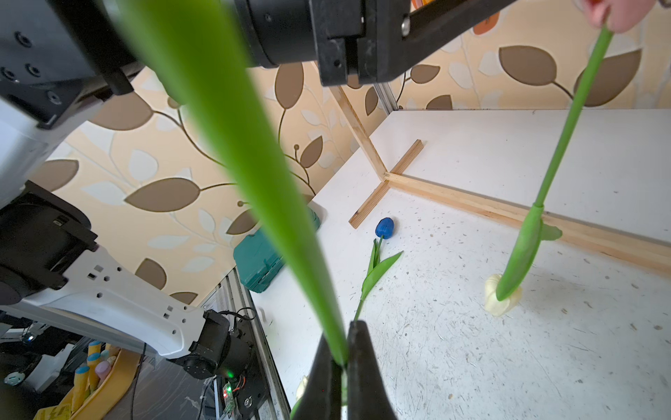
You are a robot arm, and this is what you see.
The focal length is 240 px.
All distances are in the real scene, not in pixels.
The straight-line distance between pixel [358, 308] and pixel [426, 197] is 24.4 cm.
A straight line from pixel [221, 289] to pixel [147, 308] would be 38.7 cm long.
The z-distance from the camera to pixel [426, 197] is 48.2 cm.
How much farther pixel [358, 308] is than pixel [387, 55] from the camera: 31.5 cm.
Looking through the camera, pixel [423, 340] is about 33.8 cm away.
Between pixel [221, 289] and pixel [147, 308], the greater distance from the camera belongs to pixel [221, 289].
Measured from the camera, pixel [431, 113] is 66.5 cm away.
